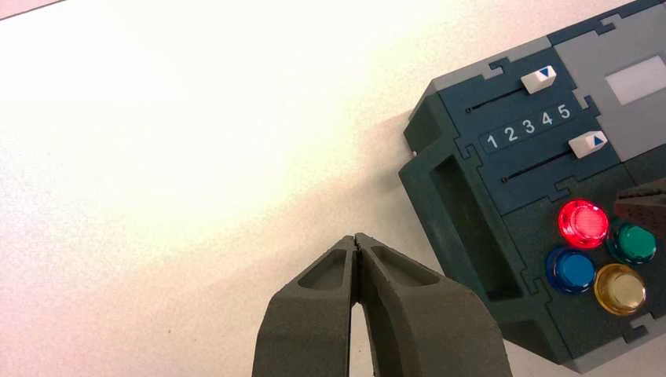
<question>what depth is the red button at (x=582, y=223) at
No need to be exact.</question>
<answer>It's roughly 22 centimetres from the lens.</answer>
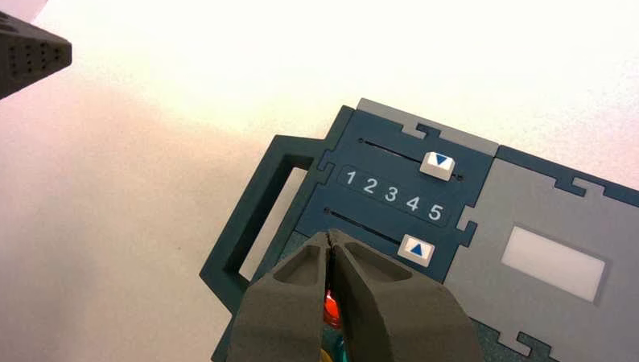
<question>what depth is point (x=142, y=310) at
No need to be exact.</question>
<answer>It's roughly 32 centimetres from the lens.</answer>
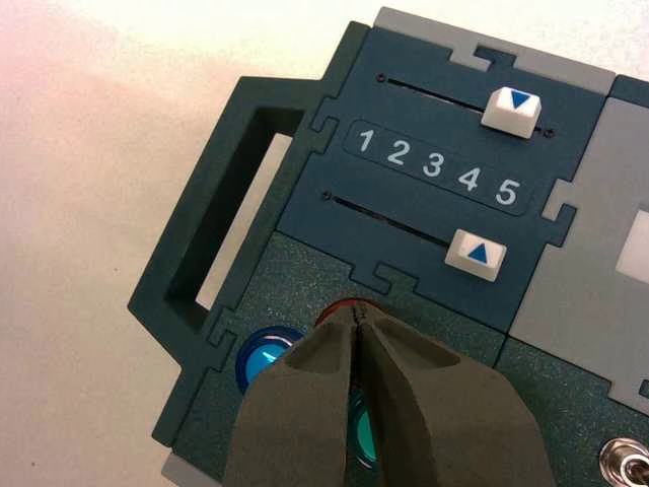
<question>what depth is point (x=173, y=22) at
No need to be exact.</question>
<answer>It's roughly 32 centimetres from the lens.</answer>
